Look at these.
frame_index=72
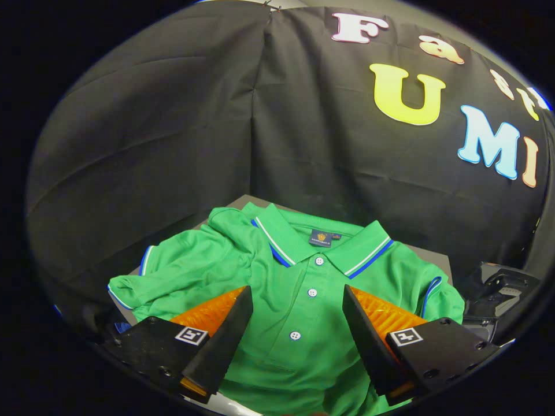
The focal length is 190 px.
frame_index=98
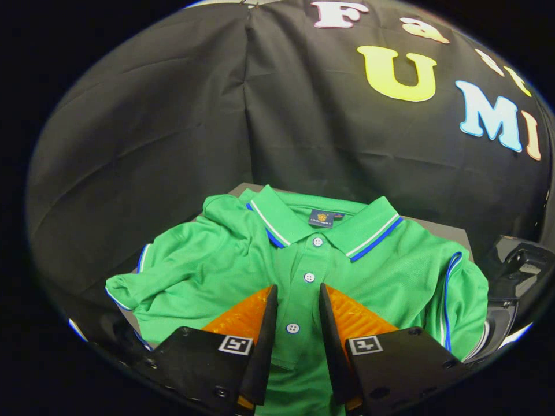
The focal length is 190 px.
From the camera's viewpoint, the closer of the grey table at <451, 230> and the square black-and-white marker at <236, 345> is the square black-and-white marker.
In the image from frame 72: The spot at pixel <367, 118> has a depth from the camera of 60 cm.
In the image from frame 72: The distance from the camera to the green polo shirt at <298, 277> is 19 cm.
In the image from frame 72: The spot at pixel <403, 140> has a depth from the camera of 57 cm.
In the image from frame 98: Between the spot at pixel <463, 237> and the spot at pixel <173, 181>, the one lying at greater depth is the spot at pixel <173, 181>.
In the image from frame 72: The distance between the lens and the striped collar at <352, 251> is 22 cm.
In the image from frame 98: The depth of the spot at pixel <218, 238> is 20 cm.
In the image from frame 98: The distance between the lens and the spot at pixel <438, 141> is 48 cm.
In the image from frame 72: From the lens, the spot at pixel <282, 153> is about 76 cm away.
